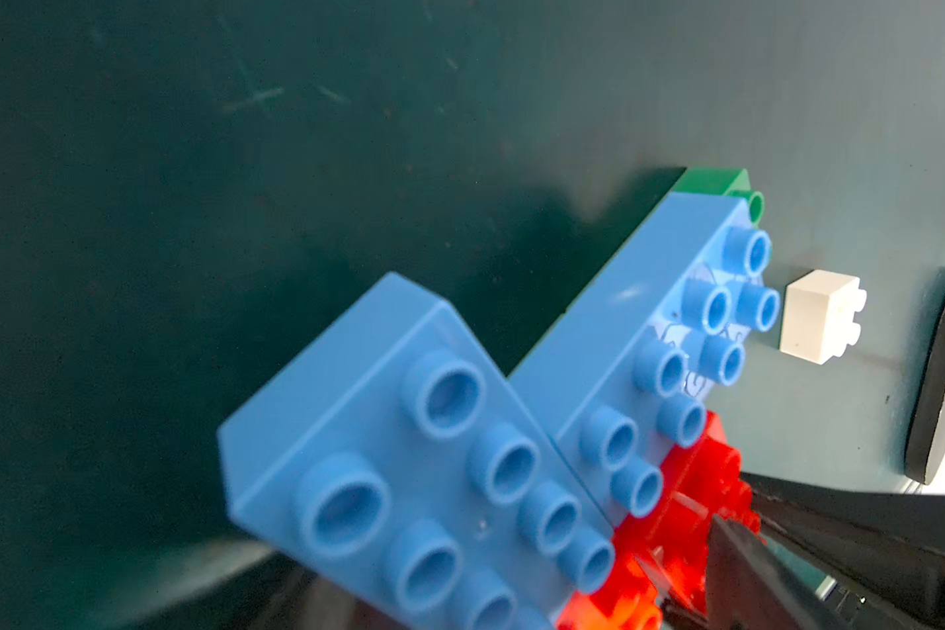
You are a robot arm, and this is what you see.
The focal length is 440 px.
How far ahead, along the approach direction, is the small white brick at (824,297) from the gripper fingers (centimetres)?

11.2

What's the distance from my viewpoint to the blue brick at (453,479) (centimetres)?

6.5

Which way, and how far, should the hand shift sideways to be centered on the blue brick at (453,479) (centimetres)? Count right as positive.

-1.2

